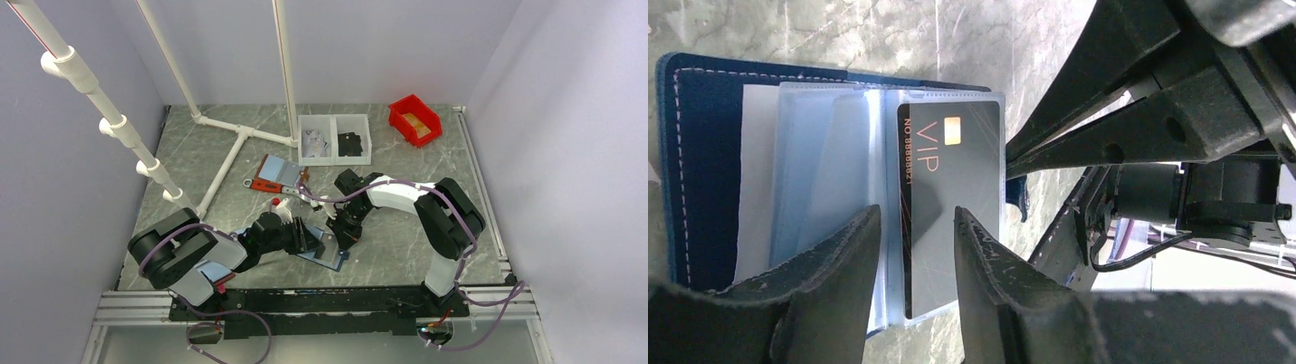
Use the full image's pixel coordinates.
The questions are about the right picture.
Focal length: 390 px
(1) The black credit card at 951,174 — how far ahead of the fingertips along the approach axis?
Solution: Approximately 1.9 centimeters
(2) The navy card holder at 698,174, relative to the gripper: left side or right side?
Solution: Left
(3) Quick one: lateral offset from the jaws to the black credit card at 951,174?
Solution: Right: 1.4 centimeters
